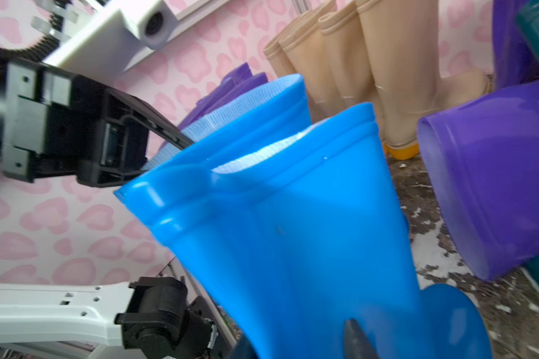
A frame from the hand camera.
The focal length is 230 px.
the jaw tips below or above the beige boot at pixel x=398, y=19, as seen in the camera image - below
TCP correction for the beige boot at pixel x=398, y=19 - right by 12.8 cm, then up by 15.6 cm
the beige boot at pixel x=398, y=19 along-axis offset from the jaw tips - 31.8 cm
